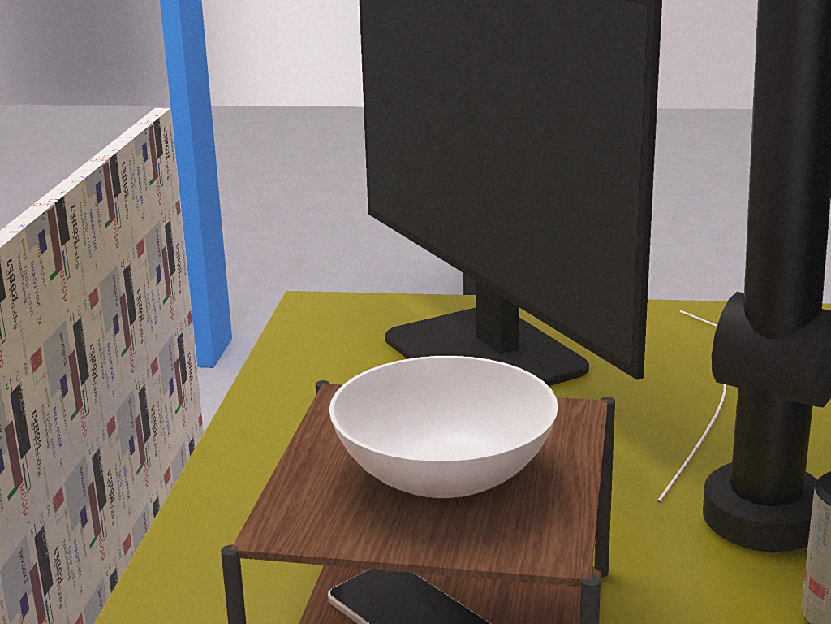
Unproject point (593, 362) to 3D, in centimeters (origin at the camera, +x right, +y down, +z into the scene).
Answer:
(20.6, 5.9, 146.9)

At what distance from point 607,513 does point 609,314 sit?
246 mm

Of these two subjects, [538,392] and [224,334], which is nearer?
[538,392]

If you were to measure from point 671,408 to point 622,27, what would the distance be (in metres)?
0.43

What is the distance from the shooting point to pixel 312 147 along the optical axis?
494.6 centimetres

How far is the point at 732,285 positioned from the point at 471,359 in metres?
2.70

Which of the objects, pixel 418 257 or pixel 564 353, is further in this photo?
pixel 418 257

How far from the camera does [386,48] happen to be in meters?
1.55

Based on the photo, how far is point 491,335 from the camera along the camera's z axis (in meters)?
1.48

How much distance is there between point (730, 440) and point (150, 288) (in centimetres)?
72.6

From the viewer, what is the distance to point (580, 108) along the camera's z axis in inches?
47.63

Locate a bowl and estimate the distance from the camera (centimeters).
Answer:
[444, 422], 96.8 centimeters

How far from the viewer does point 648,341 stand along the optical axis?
1.52m

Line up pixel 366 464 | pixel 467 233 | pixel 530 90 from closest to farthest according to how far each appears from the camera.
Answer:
pixel 366 464 → pixel 530 90 → pixel 467 233

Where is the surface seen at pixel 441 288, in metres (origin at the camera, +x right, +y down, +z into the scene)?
(0.072, -0.065, 3.567)

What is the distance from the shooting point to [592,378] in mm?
1432

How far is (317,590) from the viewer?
1065mm

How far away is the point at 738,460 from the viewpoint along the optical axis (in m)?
1.12
